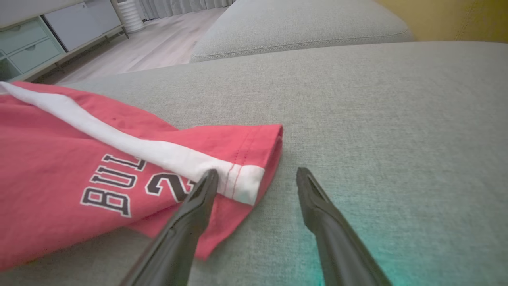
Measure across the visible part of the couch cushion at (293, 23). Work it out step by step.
Real size: about 48.0 cm
Edges: (207, 32), (393, 13)
Apparent size = sqrt((393 - 207)^2 + (32 - 13)^2) = 187 px
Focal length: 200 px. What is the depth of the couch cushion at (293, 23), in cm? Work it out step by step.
Depth = focal length * real size / apparent size = 200 * 48.0 / 187 = 51.3 cm
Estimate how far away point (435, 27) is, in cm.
39.7
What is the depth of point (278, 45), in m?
0.441
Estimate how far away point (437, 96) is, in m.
0.159
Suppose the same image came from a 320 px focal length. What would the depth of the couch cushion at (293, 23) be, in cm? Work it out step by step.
Depth = focal length * real size / apparent size = 320 * 48.0 / 187 = 82.1 cm
